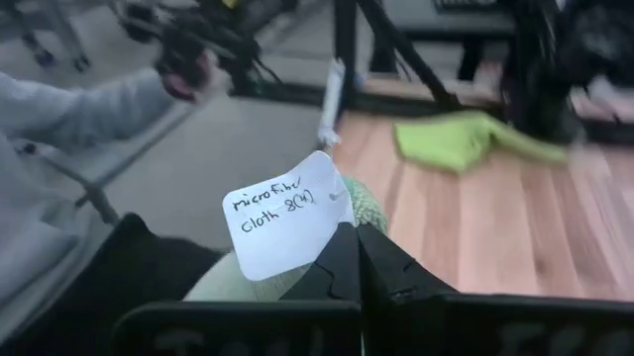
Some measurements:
Q: Quick sanity check: the surface at (350,75) more than 100 cm out from the camera? True or false?
A: False.
Q: Depth estimate for the surface at (428,133), please.
A: Looks like 56.8 cm.
Q: Range to the surface at (455,249)?
A: Somewhere near 41.0 cm.
Q: Relative to the camera, is the surface at (163,142) nearer than the surface at (43,332)? True or false?
A: False.
Q: Could you check if the surface at (42,337) is closer to the camera than 20 cm? True or false?
A: False.
Q: From where this photo was taken, how far away is the surface at (337,265)?
A: Roughly 7.2 cm from the viewpoint.
